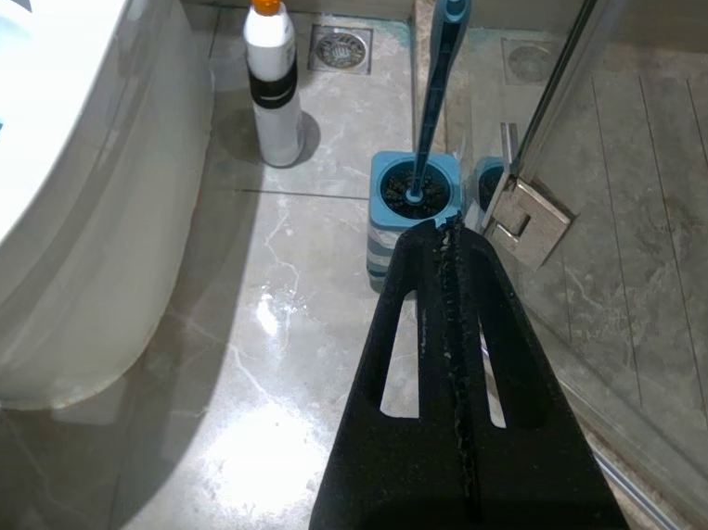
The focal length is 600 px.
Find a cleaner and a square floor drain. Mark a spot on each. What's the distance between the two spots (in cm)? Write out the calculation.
Cleaner: at (266, 26), depth ≈ 64.5 cm
Square floor drain: at (341, 44), depth ≈ 94.4 cm
Offset across the image ≈ 11.2 cm
Depth offset = 94.4 - 64.5 = 29.9 cm
Straight-line distance = sqrt(offset across the image^2 + depth offset^2) = sqrt(11.2^2 + 29.9^2) = 31.9 cm
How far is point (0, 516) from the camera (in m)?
0.64
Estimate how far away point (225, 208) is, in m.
0.81
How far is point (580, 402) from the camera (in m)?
0.69
